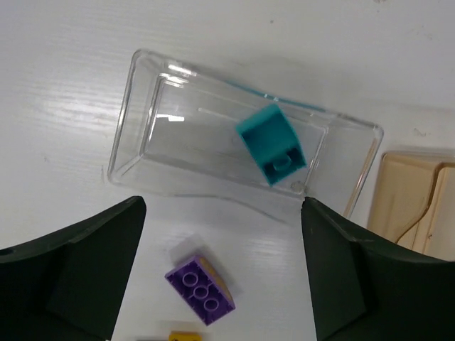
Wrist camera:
1. From the camera, how far is the purple brick? (Unit: cm)
23.9
2. left or right of the jaws: the purple brick
left
